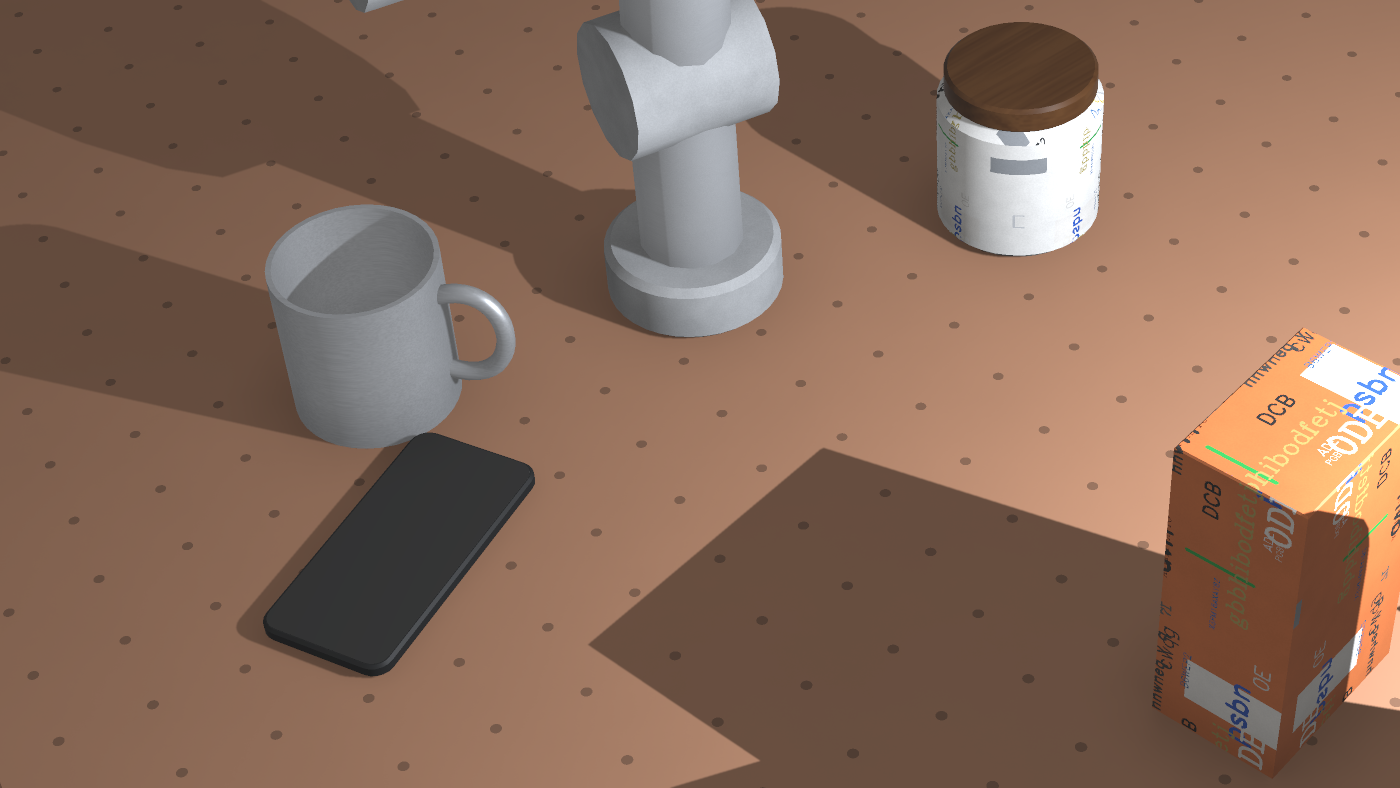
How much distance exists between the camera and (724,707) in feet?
3.979

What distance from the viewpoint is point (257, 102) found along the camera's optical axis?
1.583 metres

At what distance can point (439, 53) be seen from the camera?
1.608 metres

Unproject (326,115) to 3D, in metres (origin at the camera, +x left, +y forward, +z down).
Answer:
(0.225, 1.569, -0.168)

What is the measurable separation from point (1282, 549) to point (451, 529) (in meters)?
0.429

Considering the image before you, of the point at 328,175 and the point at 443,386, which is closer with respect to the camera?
the point at 443,386

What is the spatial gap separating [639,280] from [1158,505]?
0.985 feet

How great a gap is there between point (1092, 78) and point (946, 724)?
380mm

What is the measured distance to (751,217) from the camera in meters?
1.418

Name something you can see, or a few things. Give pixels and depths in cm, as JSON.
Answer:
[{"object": "jar", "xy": [1019, 139], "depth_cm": 137.3}, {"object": "box", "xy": [1281, 552], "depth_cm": 107.0}]

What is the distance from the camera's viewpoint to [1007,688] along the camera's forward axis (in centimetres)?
121.0

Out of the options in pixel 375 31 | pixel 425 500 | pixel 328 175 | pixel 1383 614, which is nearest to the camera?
pixel 1383 614

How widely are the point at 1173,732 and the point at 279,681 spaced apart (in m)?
0.421

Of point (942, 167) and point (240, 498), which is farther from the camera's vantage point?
point (942, 167)

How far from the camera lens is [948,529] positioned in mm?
1287

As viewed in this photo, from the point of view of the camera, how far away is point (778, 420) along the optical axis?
1.351 meters

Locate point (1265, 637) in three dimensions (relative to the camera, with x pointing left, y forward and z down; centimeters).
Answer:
(-24.1, 110.9, 10.4)

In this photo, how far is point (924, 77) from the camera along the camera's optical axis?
155.8 cm
